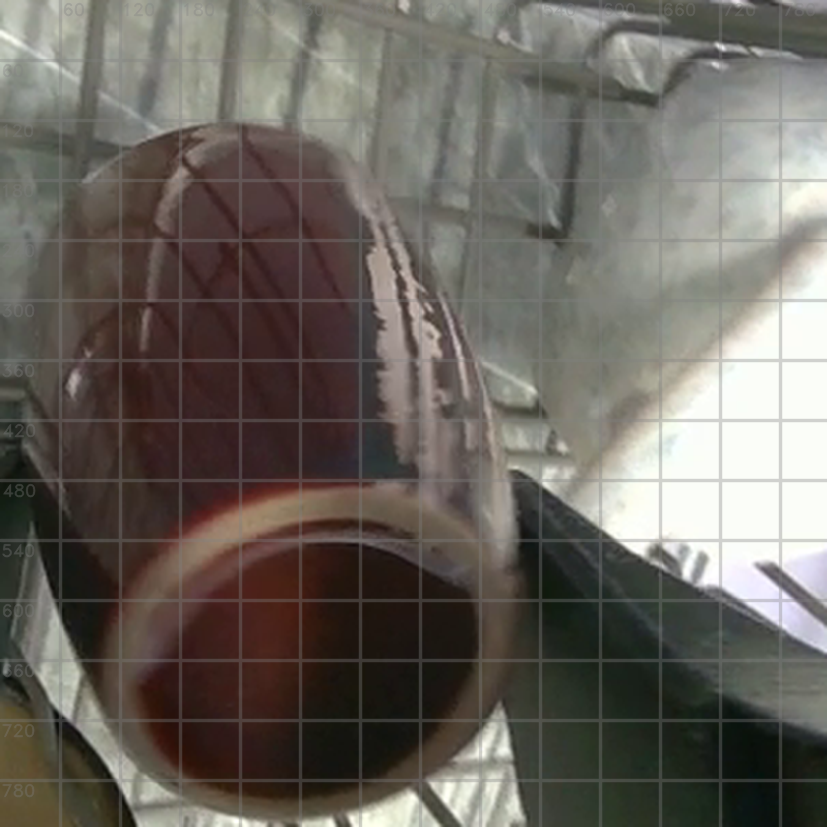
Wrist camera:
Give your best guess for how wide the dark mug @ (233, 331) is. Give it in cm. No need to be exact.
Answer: I'd put it at 6 centimeters.
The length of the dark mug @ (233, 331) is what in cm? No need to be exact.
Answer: I'd guess 10 centimeters.
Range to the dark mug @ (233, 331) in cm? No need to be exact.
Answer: 12 centimeters or so.
